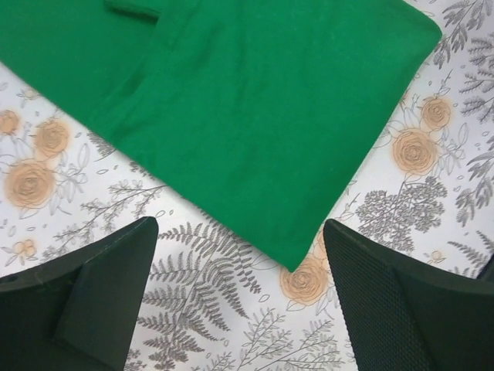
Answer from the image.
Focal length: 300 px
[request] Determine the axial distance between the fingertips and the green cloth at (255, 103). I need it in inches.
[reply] Still 5.0in.
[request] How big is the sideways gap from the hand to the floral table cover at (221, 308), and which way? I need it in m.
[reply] Best guess: 0.014m to the left.
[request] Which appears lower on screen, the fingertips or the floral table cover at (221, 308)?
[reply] The floral table cover at (221, 308) is lower in the image.
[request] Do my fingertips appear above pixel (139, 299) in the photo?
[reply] Yep.
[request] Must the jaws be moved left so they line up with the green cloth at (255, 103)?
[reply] nope
